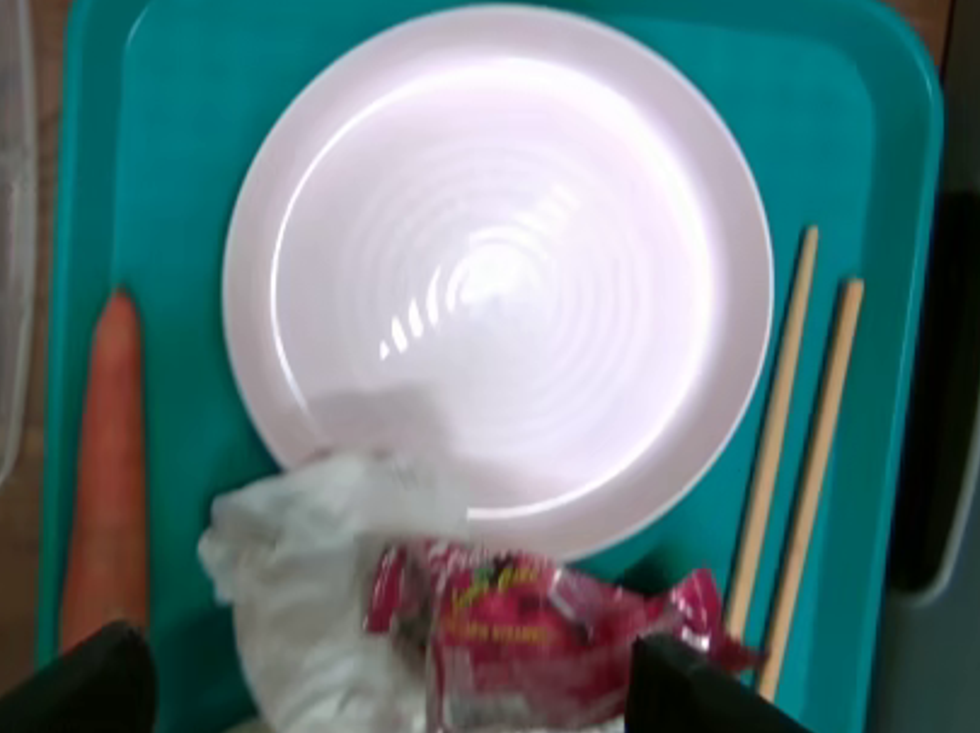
Sideways direction for the shiny red snack wrapper to reach alignment with the gripper, in image terms: left.
In this picture, the teal tray seen at (206,25) is positioned, with respect to the shiny red snack wrapper, to the left.
Horizontally in the image, the carrot is, relative to the shiny red snack wrapper, to the left.
Vertical direction of the shiny red snack wrapper from the teal tray seen at (206,25) in the frame: down
In this shot, the vertical image direction of the carrot with respect to the teal tray seen at (206,25) is down.
